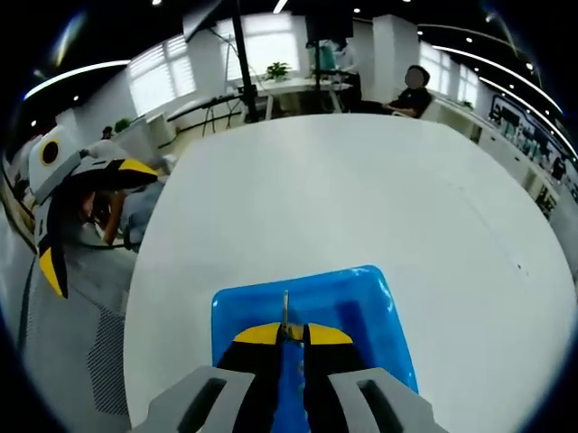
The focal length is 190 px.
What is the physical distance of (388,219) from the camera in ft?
0.750

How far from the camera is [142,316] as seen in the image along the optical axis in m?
0.157

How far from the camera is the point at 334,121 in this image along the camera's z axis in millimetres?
509

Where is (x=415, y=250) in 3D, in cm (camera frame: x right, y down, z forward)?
(14.9, 2.2, 19.3)

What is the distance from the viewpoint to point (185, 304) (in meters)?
0.171

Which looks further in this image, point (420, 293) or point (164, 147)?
point (164, 147)

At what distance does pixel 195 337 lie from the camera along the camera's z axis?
0.147 metres

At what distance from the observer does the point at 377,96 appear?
112.87 inches

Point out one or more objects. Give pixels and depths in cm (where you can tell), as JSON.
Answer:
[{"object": "tweezers", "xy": [284, 309]}, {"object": "container", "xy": [361, 308], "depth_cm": 14.6}]

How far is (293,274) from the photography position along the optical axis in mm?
190

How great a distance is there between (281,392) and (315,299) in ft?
0.283

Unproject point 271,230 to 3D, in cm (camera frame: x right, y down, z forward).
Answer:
(-2.5, -0.1, 23.1)

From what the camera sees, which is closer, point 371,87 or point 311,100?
point 311,100

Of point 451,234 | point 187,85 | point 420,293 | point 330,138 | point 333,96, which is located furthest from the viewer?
point 187,85

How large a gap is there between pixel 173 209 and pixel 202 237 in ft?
0.350

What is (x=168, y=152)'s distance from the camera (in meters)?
2.436

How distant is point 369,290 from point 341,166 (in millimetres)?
253

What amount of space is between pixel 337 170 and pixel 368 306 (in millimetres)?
245
